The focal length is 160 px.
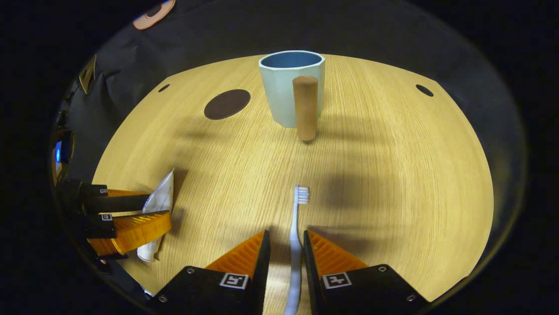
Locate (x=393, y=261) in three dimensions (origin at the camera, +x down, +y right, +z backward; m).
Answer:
(0.135, 0.132, -0.109)

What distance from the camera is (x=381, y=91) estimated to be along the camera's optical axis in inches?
10.45

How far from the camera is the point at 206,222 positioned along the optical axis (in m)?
0.174

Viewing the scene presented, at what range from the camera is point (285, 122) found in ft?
0.741

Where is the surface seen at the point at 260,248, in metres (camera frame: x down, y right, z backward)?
(0.083, -0.016, -0.110)

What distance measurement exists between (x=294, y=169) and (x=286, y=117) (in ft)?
0.273

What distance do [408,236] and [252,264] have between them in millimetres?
180

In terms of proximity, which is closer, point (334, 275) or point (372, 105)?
point (334, 275)

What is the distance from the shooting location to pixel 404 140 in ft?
0.629

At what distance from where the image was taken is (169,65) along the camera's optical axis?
16.49 inches

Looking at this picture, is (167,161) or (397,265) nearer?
(397,265)

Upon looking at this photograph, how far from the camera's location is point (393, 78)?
0.295 m

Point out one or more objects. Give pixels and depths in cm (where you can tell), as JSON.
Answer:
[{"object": "toothpaste", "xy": [163, 197], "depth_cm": 17.4}, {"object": "pale blue cup", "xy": [283, 91], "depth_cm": 17.6}, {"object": "white toothbrush", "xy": [294, 231], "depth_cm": 15.4}, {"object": "wooden handle", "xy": [305, 106]}, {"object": "dark round coaster", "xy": [227, 103], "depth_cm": 29.9}]

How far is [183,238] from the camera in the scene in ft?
0.539

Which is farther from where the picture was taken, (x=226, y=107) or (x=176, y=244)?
(x=226, y=107)

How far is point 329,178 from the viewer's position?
0.182 m

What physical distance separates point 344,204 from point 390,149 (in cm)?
11.5

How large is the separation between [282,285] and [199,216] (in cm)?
14.3
